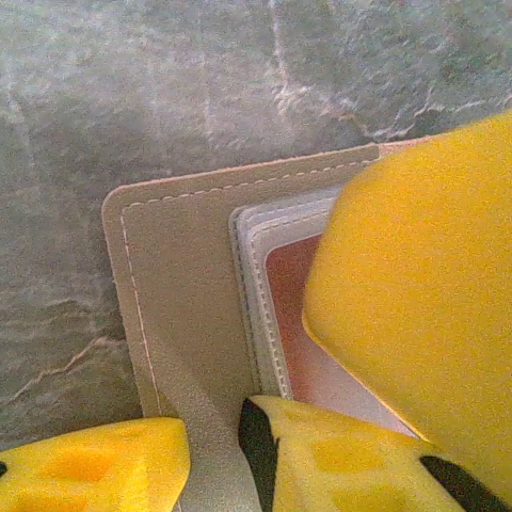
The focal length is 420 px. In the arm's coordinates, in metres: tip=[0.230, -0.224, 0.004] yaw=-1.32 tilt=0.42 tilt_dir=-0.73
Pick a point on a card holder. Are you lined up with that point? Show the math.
Card holder: at (180, 289)
Where the gripper would land: (211, 412)
Gap right in the picture ≈ -0.006 m
Gap up in the picture ≈ 0.029 m
Picture right, in the arm's axes = (cos(yaw), sin(yaw)) = (cos(-1.32), sin(-1.32)) = (0.248, -0.969)
Picture up, in the arm's axes = (-sin(yaw), cos(yaw)) = (0.969, 0.248)
Move = gap right × picture right + gap up × picture up = -0.006 × (0.248, -0.969) + 0.029 × (0.969, 0.248) = (0.027, 0.013) m
New position = tip + move = (0.230, -0.224) + (0.027, 0.013) = (0.257, -0.211) m
Distance to move = √(0.027² + 0.013²) = 0.030 m
Lined up (within 0.02 m)? 0.030 ≥ 0.02, so no
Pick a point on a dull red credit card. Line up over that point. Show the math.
Dull red credit card: at (292, 309)
Where the gripper would land: (211, 412)
Gap right in the picture ≈ 0.018 m
Gap up in the picture ≈ 0.022 m
Picture right, in the arm's axes = (cos(yaw), sin(yaw)) = (cos(-1.32), sin(-1.32)) = (0.248, -0.969)
Picture up, in the arm's axes = (-sin(yaw), cos(yaw)) = (0.969, 0.248)
Move = gap right × picture right + gap up × picture up = 0.018 × (0.248, -0.969) + 0.022 × (0.969, 0.248) = (0.026, -0.012) m
New position = tip + move = (0.230, -0.224) + (0.026, -0.012) = (0.256, -0.236) m
Distance to move = √(0.026² + (-0.012)²) = 0.029 m
Lined up before moving (within 0.02 m)? 0.029 ≥ 0.02, so no
